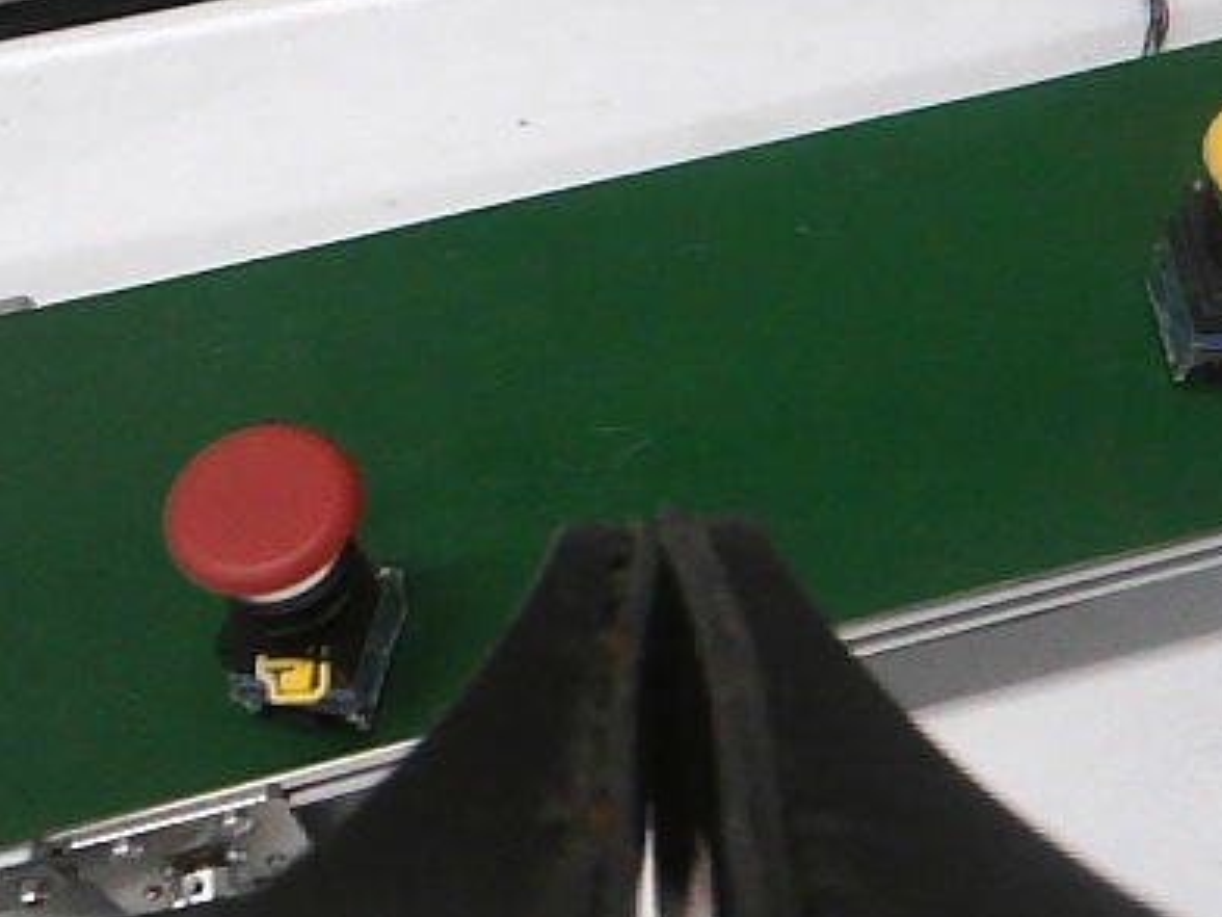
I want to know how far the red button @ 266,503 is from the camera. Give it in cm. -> approx. 31.3 cm
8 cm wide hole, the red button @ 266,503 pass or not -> yes
